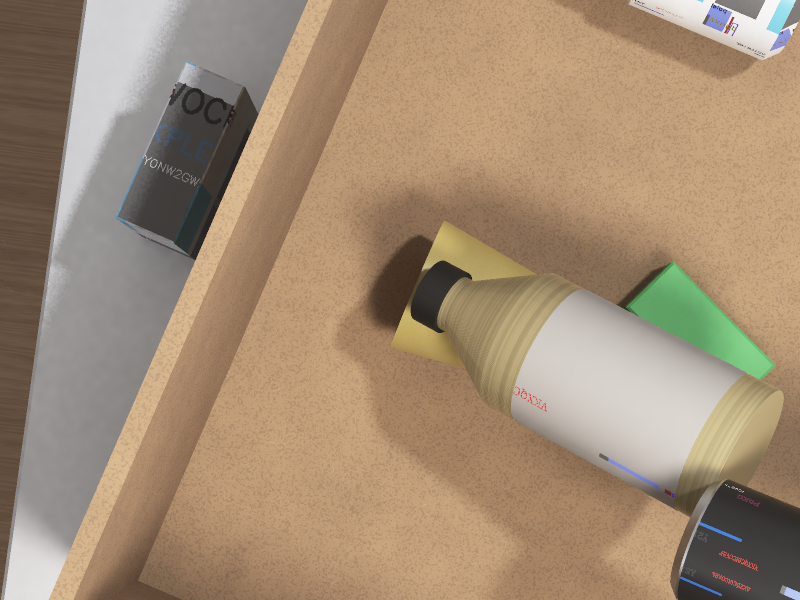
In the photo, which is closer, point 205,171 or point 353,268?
point 205,171

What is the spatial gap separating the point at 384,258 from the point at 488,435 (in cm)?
10.0

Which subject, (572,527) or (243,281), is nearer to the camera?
(243,281)

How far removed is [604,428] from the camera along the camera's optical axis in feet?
2.801

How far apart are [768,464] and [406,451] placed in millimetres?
176

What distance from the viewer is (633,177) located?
3.284 ft

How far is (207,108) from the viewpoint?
0.912 metres

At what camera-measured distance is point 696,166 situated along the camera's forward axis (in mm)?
1001

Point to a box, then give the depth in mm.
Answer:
(189, 161), 910 mm

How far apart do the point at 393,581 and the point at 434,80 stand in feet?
0.804

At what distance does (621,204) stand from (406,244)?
107 mm

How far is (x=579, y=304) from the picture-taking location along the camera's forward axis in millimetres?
874

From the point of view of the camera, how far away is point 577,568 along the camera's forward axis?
3.246 feet

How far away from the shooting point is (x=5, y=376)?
1878mm

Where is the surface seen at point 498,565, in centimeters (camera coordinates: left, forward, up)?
(-4.8, 99.0, -12.8)

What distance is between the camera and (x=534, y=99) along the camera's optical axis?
3.292 feet

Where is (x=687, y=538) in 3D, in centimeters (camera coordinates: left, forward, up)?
(-11.3, 80.6, -9.4)

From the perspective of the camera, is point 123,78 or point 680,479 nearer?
point 680,479
